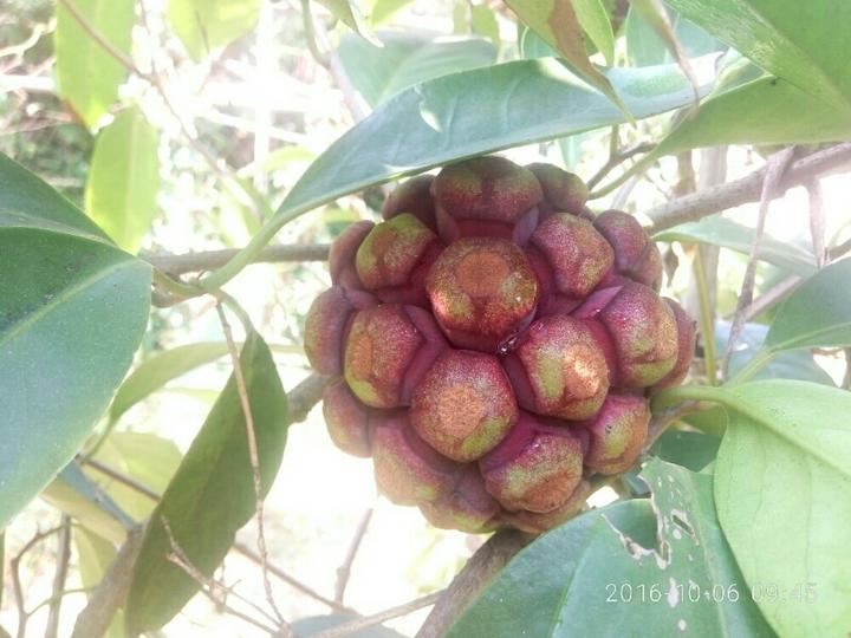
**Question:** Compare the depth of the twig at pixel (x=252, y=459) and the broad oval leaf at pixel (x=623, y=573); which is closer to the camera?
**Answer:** broad oval leaf

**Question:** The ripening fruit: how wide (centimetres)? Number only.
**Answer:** 6.8

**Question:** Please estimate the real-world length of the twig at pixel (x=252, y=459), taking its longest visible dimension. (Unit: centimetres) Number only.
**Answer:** 6.5

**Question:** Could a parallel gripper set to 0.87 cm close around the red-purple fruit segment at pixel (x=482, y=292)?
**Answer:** No.

